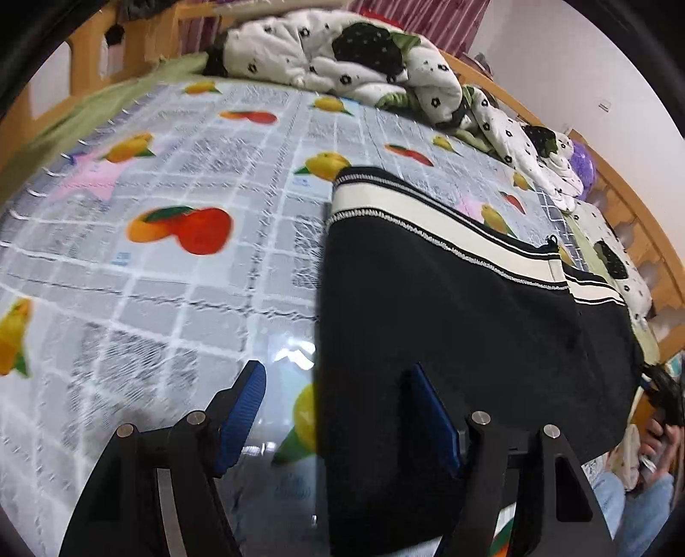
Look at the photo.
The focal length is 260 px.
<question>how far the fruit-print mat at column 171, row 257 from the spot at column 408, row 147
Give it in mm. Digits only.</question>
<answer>384</answer>
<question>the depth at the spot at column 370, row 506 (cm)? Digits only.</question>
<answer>8.4</answer>
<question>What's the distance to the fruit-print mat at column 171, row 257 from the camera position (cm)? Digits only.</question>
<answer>14.3</answer>
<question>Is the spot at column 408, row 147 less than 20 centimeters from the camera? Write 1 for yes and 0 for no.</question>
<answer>0</answer>
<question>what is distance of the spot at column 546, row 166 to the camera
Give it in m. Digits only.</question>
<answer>0.725</answer>
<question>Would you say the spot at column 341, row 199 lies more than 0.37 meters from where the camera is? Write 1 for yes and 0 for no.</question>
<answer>0</answer>
